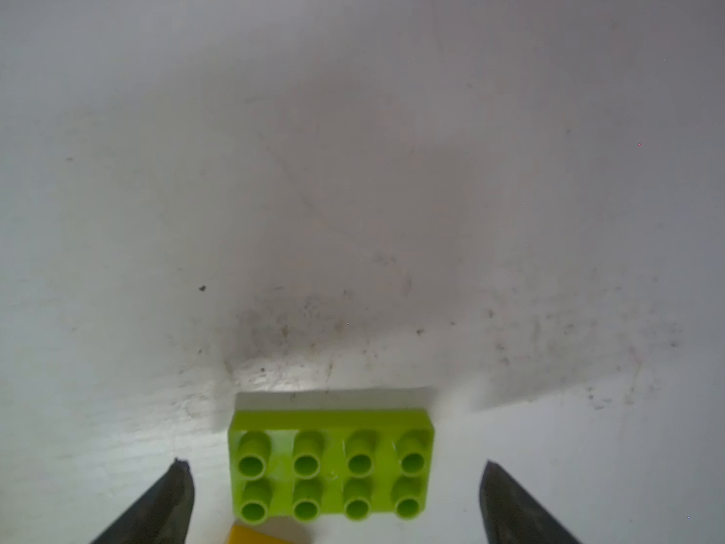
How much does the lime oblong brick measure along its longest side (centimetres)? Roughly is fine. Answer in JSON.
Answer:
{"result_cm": 6}
